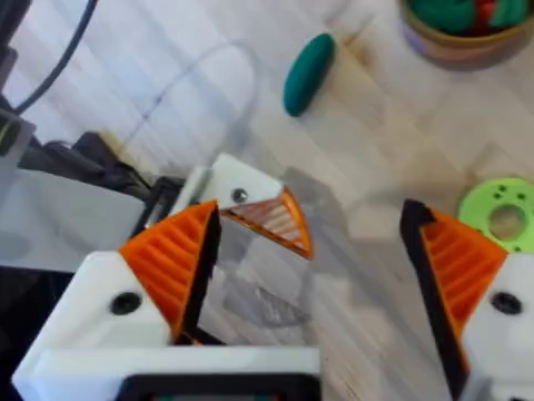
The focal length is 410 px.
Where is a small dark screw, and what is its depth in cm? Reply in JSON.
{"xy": [127, 301], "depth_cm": 16.6}
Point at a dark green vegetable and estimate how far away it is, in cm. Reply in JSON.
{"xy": [313, 62], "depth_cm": 42.2}
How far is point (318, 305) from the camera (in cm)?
46.0
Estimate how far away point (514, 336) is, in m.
0.112
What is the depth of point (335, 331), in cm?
45.7
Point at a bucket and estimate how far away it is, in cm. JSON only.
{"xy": [458, 51], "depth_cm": 36.1}
